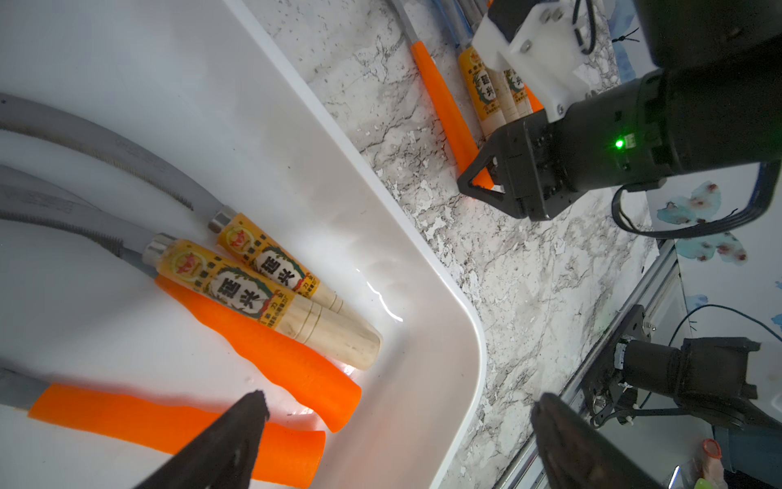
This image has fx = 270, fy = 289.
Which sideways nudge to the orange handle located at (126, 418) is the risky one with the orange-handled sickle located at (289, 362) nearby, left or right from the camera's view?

right

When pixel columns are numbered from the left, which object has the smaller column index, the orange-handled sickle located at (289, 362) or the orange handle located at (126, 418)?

the orange handle

